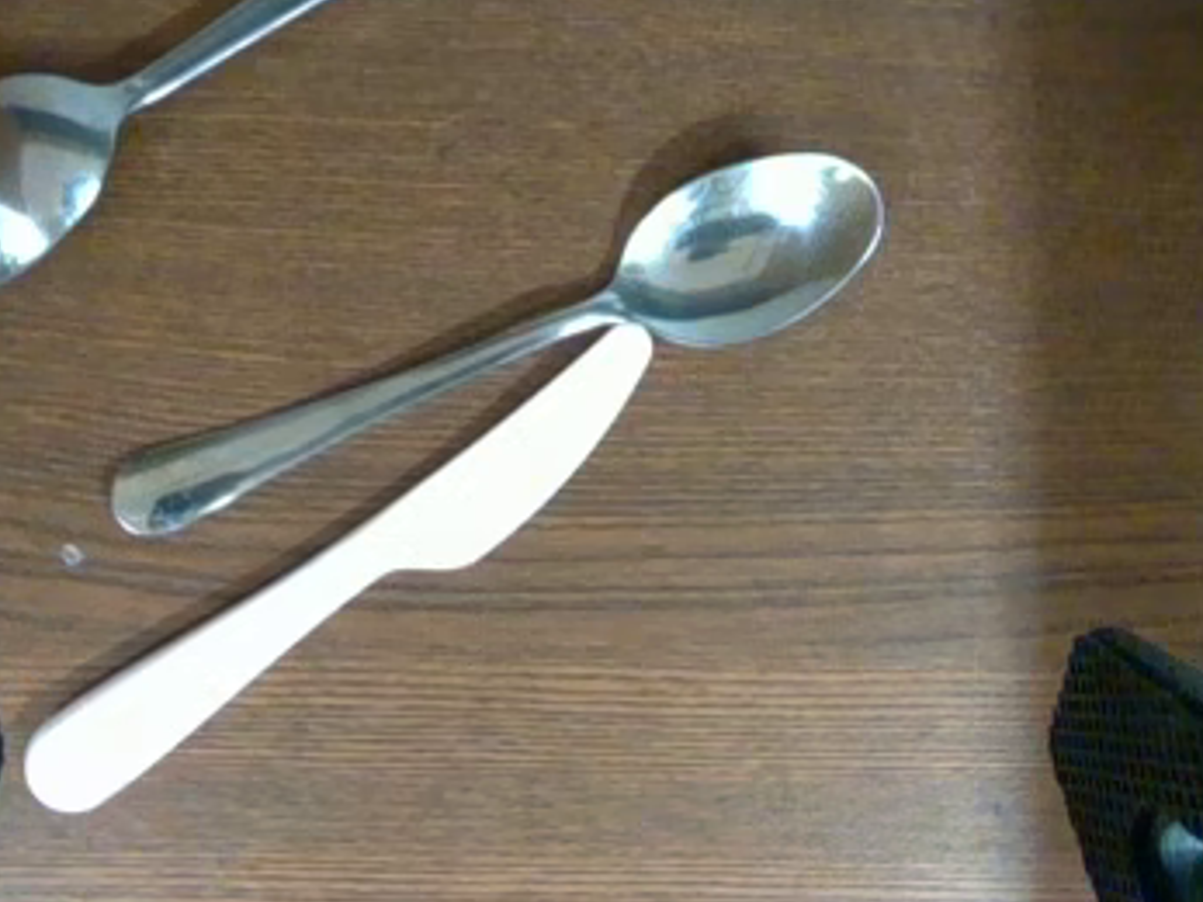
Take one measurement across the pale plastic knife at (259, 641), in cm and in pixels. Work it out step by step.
Actual size ~ 17.3 cm
Edge pixels: (35, 796), (640, 378)
Size in pixels = sqrt((640 - 35)**2 + (796 - 378)**2) = 735 px
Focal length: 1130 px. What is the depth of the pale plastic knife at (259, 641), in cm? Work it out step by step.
Distance = focal length * actual size / size in pixels = 1130 * 17.3 / 735 = 26.6 cm
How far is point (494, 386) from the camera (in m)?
0.28
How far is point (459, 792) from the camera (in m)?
0.27
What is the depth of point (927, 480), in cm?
27.9
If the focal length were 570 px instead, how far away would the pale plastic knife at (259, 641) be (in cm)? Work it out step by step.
Distance = focal length * actual size / size in pixels = 570 * 17.3 / 735 = 13.4 cm
